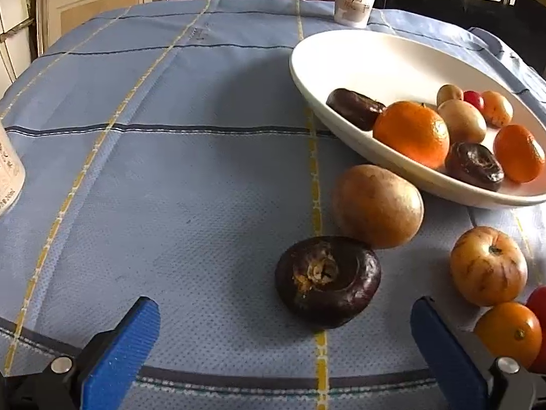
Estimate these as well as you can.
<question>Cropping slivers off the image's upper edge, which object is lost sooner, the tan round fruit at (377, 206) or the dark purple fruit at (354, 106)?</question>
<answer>the dark purple fruit</answer>
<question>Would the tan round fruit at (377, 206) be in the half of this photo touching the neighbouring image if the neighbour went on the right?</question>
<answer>yes</answer>
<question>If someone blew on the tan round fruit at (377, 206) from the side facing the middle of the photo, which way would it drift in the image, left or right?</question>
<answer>right</answer>
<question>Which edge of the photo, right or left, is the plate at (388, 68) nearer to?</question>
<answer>right</answer>
